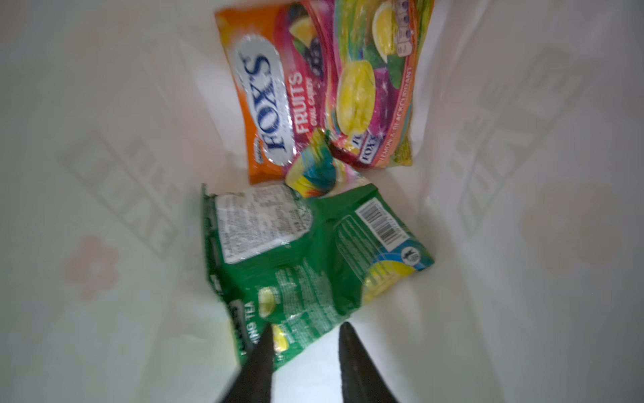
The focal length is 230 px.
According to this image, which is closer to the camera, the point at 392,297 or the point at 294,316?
the point at 294,316

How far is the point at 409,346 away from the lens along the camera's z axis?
17.9 cm

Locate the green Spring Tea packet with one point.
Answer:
[306,265]

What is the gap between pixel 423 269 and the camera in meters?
0.189

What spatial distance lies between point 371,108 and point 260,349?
0.594 ft

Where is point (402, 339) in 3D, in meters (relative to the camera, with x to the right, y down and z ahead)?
(0.075, 0.103, 0.181)

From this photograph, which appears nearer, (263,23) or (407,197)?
(263,23)

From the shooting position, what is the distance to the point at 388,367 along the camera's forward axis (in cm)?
17.8

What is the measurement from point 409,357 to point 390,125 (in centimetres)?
18.1

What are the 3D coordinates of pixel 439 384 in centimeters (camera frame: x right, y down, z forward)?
(9.9, 12.9, 17.0)

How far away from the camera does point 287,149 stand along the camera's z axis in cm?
21.5

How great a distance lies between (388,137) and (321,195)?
0.079 meters

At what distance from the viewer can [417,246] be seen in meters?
0.185

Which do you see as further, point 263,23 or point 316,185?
point 316,185

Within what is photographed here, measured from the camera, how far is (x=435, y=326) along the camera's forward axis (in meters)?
0.179

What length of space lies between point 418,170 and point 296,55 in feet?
0.456

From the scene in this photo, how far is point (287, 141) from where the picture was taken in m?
0.210

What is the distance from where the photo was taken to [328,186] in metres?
0.207
